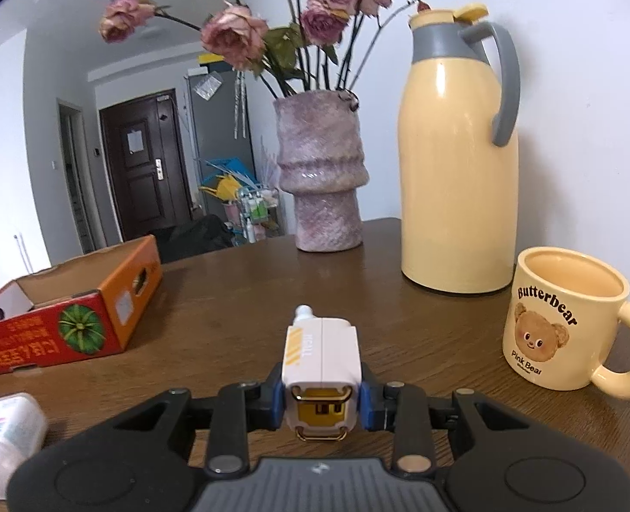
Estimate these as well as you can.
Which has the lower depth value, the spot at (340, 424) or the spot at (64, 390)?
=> The spot at (340, 424)
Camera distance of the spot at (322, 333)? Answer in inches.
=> 5.1in
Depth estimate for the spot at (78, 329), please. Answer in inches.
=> 10.0in
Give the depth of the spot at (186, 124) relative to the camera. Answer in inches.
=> 157.6in
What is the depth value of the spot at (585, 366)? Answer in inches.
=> 5.9in
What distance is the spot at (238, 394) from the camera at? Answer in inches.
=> 3.3in
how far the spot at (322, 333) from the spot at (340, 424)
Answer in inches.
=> 1.5in
